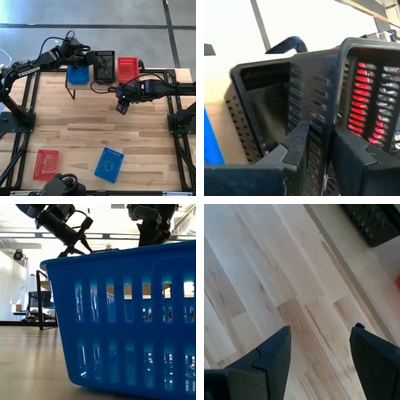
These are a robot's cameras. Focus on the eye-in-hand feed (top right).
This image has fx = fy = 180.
The gap from the gripper tips to the black basket seen at 267,103 is around 4.9 inches.
